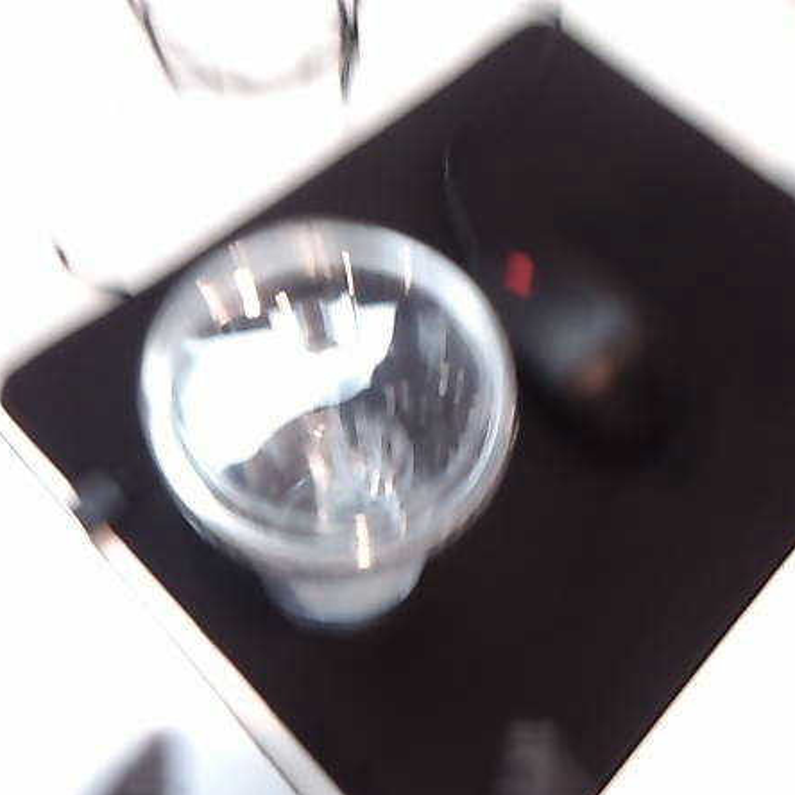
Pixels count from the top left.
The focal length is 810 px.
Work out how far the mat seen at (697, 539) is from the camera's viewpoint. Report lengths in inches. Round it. 13 in.
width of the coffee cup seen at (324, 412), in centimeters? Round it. Around 10 cm across.
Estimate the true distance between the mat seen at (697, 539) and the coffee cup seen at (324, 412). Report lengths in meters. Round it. 0.20 m or so.
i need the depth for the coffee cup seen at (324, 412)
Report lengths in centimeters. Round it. Roughly 21 cm.
